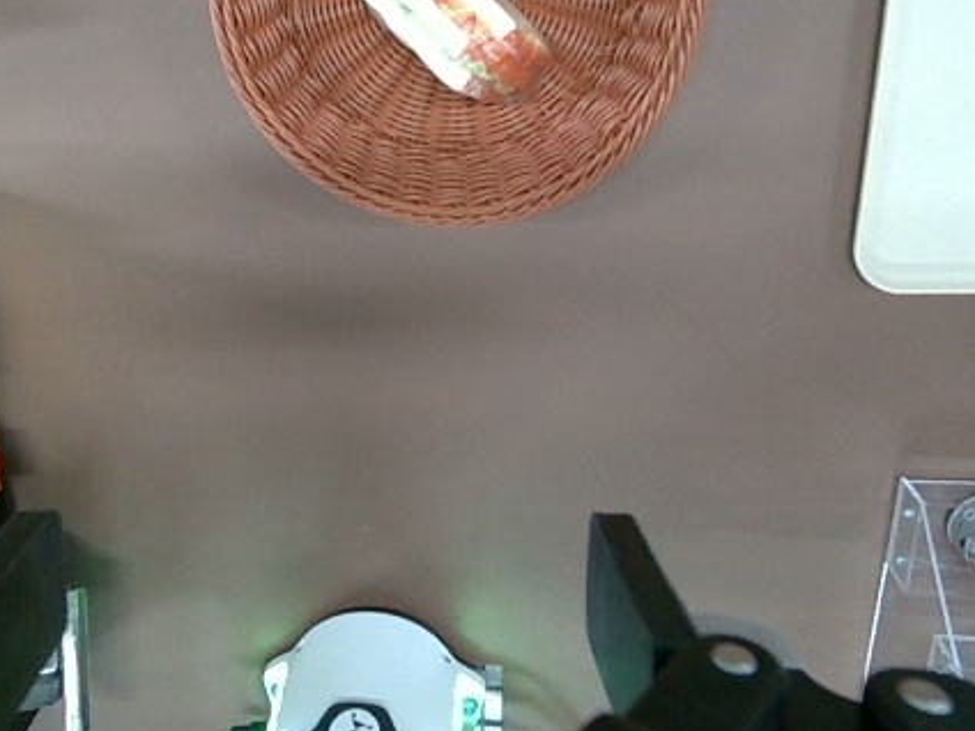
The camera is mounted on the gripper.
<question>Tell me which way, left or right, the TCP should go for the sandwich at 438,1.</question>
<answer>Right, as far as I can tell.</answer>
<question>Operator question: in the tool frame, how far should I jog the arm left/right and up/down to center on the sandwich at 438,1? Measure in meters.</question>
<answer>Move 0.035 meters right and 0.127 meters up.</answer>
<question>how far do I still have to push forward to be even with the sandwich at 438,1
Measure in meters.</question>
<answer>Roughly 0.340 meters.</answer>
